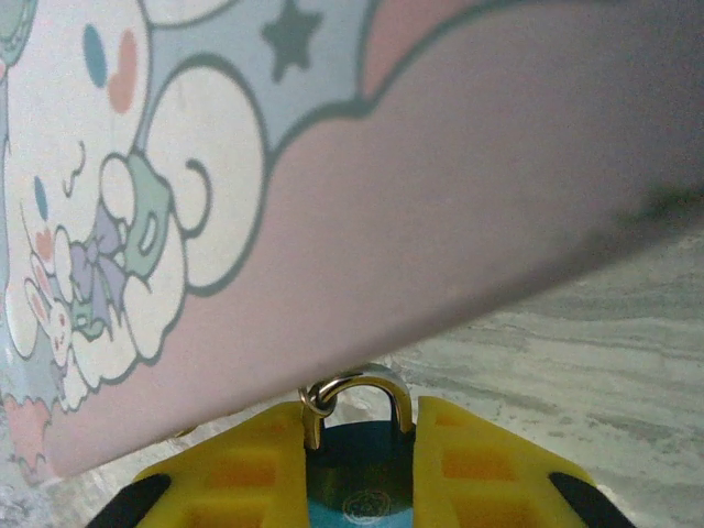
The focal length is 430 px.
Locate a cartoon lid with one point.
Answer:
(384, 198)

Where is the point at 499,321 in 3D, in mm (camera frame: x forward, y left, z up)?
(99, -34, -13)

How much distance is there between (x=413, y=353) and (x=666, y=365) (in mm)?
57

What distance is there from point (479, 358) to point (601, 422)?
0.03 m

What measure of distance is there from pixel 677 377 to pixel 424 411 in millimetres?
47

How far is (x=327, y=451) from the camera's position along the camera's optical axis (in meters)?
0.08

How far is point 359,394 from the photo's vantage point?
132 millimetres

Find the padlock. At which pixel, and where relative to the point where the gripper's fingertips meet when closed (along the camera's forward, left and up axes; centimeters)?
[358,466], offset (-1.4, 0.0, -0.2)

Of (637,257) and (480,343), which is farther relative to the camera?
(480,343)

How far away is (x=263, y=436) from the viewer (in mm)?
77

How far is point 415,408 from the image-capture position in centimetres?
11.7

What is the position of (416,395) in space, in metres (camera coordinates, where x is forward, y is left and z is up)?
(0.117, -0.017, -0.036)

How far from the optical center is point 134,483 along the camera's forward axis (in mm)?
63

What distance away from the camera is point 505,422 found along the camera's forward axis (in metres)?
0.10

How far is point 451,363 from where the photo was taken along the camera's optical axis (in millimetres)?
109

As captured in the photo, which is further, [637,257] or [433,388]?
[433,388]

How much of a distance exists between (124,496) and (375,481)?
1.66 inches

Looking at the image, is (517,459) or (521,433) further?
(521,433)

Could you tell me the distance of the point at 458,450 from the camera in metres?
0.07
